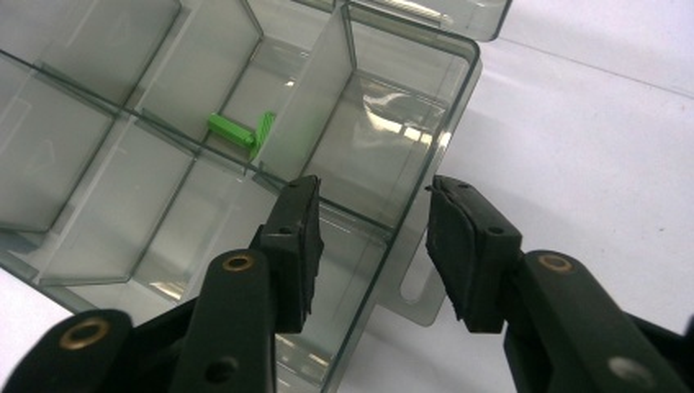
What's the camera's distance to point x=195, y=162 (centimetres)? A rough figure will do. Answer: 16 cm.
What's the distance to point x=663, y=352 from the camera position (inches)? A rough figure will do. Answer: 2 in.
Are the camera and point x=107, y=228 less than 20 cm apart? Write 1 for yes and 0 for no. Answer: 1
